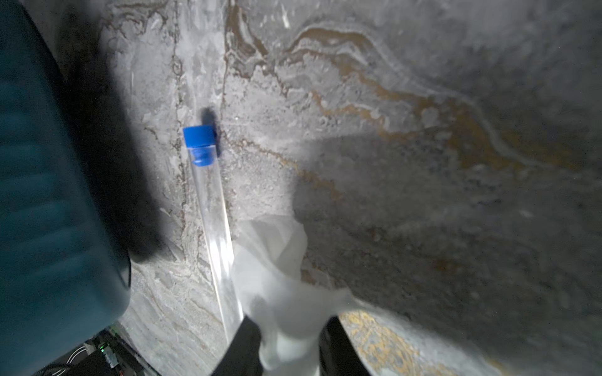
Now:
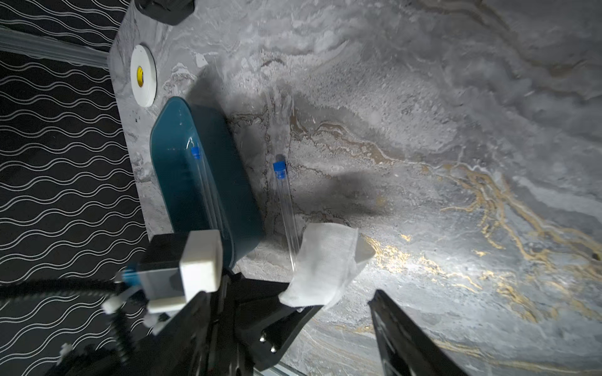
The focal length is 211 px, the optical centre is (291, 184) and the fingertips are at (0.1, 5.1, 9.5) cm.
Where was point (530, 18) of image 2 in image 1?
out of view
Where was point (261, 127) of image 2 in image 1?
[165, 38]
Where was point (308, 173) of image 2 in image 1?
[265, 161]
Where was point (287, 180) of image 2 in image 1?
[219, 170]
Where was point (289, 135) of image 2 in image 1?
[224, 62]
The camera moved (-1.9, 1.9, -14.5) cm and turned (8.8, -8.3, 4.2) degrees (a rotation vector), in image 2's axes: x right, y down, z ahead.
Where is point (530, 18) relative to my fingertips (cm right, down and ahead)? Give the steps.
Match in image 1: out of view, so can't triangulate
Depth by eye ~ 13.3 cm
Right of the camera ~ 15.2 cm
Down from the camera ~ -9.8 cm
Offset = (right, down, depth) - fingertips = (15.2, -9.8, 13.3) - (0.1, 5.1, 9.5) = (15.1, -14.9, 3.8) cm
Is that point where the fingertips would close? no
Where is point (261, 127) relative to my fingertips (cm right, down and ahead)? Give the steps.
Match in image 1: (165, 38)
Lens distortion: small
Without the rotation = (165, 38) rotated by (-8.8, 8.3, -4.2) degrees = (204, 96)
Shift in x = 204 - 261 = -57 px
Pixels from centre = 204 - 291 = -87 px
Depth = (focal length * move right - pixels from centre * move ahead) / shift = (211 * (-1.9) - (-87) * (-14.5)) / (-57) = (-400.9 - 1261.5) / (-57) = -1662.4 / (-57) = 29.2 cm
Right of the camera ~ -4.1 cm
Down from the camera ~ -7.4 cm
Offset = (right, down, depth) - fingertips = (-4.1, -7.4, 29.2) - (0.1, 5.1, 9.5) = (-4.2, -12.5, 19.7) cm
Is that point where the fingertips would close? no
